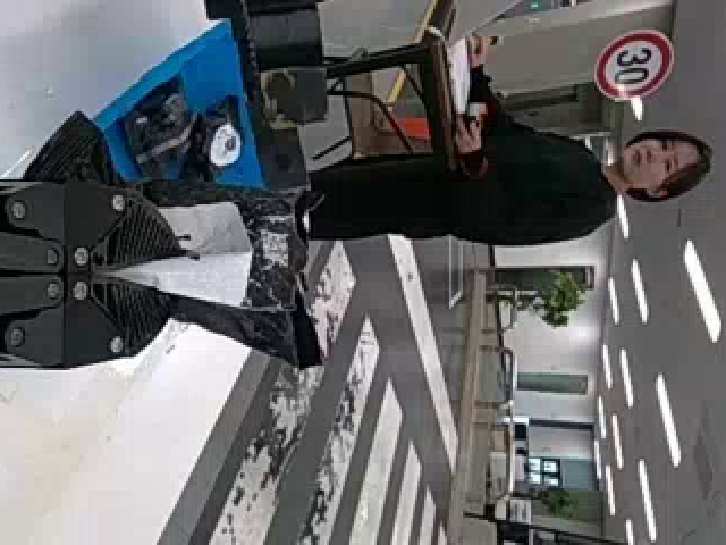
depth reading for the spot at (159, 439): 0.56 m
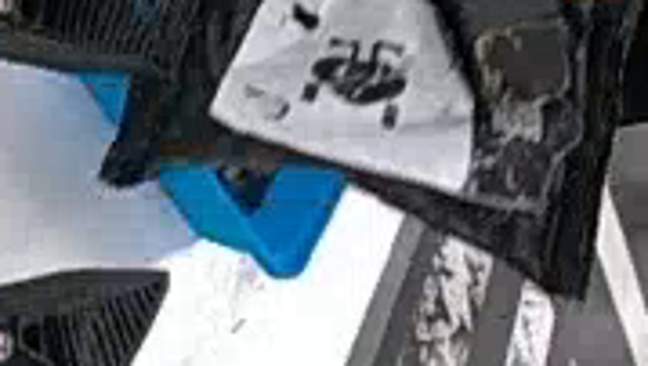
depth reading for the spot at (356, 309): 0.74 m
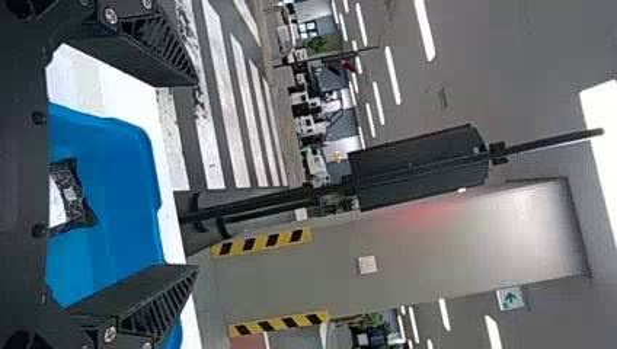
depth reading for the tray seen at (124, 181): 0.45 m
